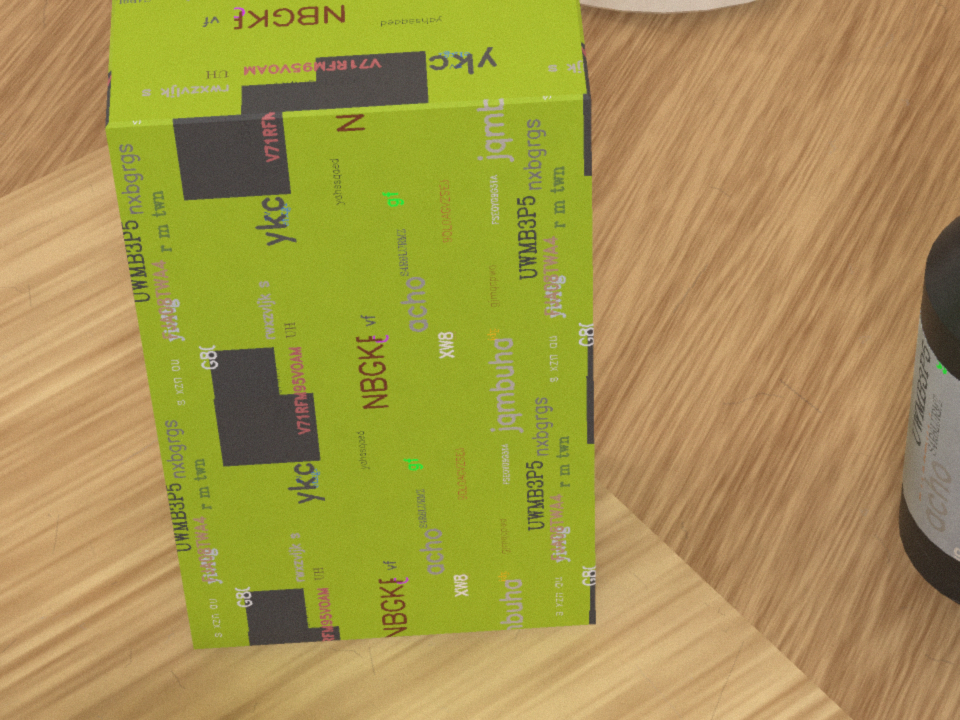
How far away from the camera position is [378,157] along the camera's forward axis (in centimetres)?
57.4

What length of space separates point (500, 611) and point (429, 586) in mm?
19

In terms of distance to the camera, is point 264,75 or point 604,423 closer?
point 264,75

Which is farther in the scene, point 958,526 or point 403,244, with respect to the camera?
point 958,526

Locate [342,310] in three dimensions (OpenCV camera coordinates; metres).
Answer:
(-0.029, -0.010, 0.605)

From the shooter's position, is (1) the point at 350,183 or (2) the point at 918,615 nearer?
(1) the point at 350,183

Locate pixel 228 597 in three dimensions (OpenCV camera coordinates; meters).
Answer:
(-0.058, 0.055, 0.670)

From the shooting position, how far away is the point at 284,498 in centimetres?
64.6

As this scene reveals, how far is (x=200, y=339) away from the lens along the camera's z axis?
0.61 meters

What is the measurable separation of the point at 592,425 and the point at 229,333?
0.274 feet

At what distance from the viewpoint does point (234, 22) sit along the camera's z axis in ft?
1.92

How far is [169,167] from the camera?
573 mm

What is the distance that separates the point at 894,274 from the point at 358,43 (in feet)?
0.76

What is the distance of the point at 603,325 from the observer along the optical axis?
754mm

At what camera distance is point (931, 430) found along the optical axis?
659 millimetres

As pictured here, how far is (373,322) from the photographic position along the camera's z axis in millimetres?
608
